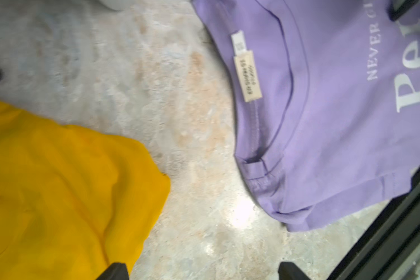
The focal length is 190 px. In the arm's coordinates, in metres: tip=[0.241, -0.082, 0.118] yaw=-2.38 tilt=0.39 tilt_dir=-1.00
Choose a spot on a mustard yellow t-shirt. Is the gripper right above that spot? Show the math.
Mustard yellow t-shirt: pixel (24, 198)
Going straight down, the gripper lands at: (195, 202)
Error right in the picture ≈ -0.150 m
Error up in the picture ≈ 0.016 m
Picture right, in the arm's axes = (cos(yaw), sin(yaw)) = (cos(-2.38), sin(-2.38)) = (-0.724, -0.690)
Picture up, in the arm's axes = (-sin(yaw), cos(yaw)) = (0.690, -0.724)
Move = error right · picture right + error up · picture up = -0.150 · (-0.724, -0.690) + 0.016 · (0.690, -0.724) = (0.120, 0.092) m
New position = tip + move = (0.241, -0.082) + (0.120, 0.092) = (0.361, 0.010) m
Distance to move = √(0.120² + 0.092²) = 0.151 m
Lined up (within 0.02 m)? 0.151 ≥ 0.02, so no
